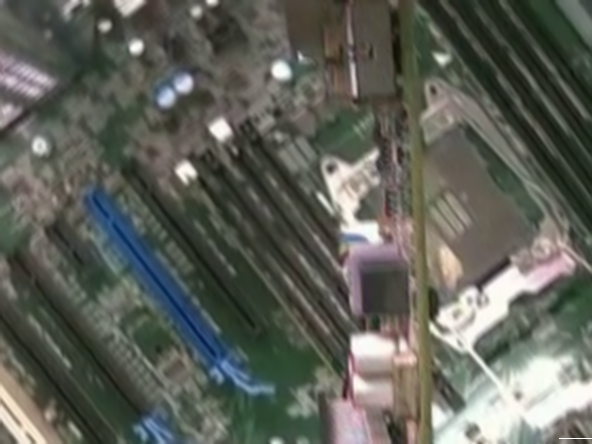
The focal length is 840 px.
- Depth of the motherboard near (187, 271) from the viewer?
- 14.1 inches
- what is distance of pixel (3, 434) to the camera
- 14.2 inches
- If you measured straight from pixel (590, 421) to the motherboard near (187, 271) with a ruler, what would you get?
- 7.4 inches
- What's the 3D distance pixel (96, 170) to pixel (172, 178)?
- 1.3 inches
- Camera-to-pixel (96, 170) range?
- 14.2 inches
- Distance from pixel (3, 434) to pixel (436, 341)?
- 7.5 inches
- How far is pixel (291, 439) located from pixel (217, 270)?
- 3.2 inches
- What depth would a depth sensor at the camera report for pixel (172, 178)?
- 14.1 inches
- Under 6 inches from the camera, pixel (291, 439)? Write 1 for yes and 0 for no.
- 0
